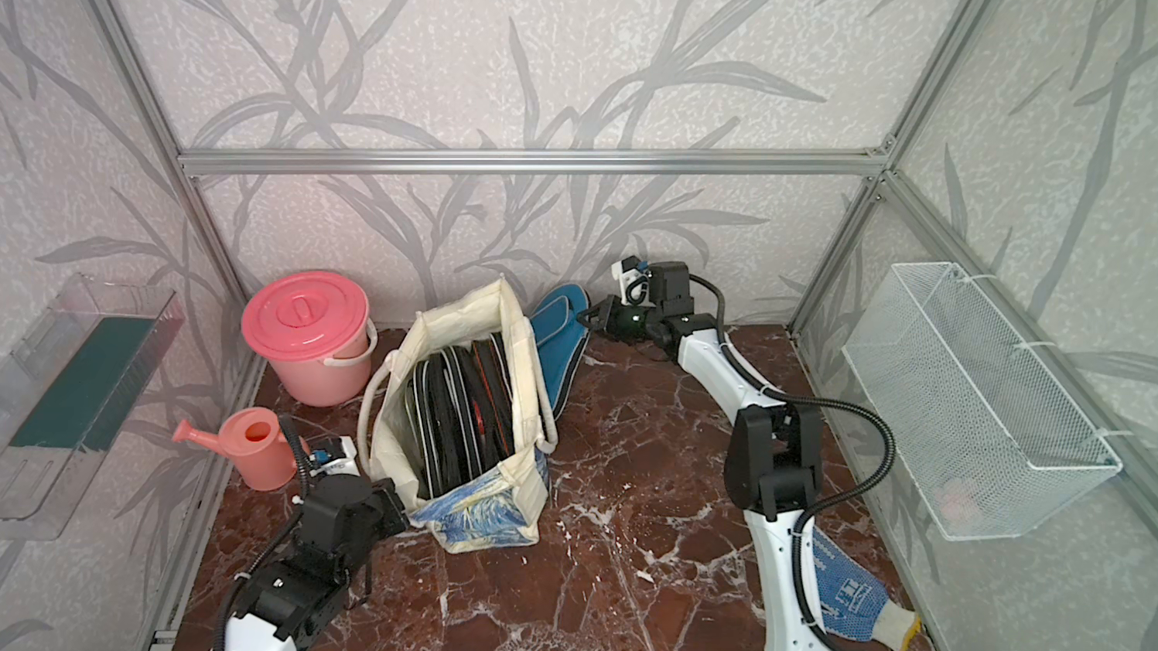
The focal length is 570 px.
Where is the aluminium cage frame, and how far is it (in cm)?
(246, 341), 96.1 cm
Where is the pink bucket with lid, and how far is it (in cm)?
(317, 332), 97.4 cm
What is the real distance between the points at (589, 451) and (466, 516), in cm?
30.9
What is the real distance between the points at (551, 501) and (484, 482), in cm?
26.7
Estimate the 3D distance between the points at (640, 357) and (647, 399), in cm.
11.0
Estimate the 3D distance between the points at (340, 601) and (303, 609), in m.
0.06
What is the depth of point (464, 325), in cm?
93.5
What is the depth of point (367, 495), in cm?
60.2
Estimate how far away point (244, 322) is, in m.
0.98
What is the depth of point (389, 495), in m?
0.70
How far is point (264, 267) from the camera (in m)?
1.15
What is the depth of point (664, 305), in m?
0.86
